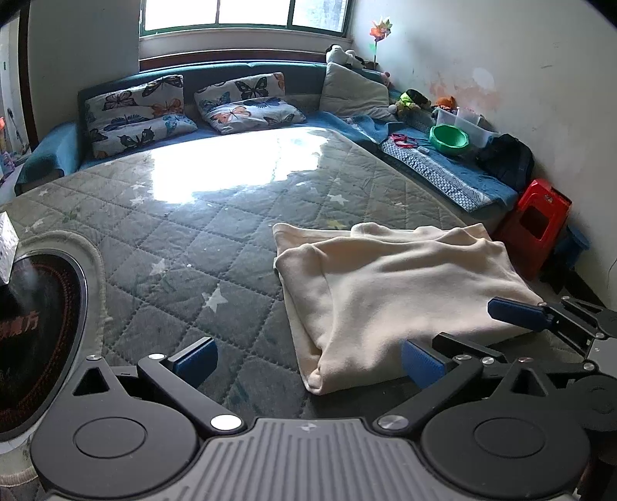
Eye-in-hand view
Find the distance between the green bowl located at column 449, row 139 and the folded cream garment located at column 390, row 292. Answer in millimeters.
1773 millimetres.
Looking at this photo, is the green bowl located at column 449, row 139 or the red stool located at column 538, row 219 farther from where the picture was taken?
The green bowl.
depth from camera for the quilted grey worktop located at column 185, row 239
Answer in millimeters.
279 millimetres.
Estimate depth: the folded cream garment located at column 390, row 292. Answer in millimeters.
232 millimetres.
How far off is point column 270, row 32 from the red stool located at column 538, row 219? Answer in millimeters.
2571 millimetres.
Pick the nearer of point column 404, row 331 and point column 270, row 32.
Point column 404, row 331.
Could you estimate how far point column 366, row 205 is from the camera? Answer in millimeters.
365 millimetres.
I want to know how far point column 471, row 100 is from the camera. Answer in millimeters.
1578 millimetres.
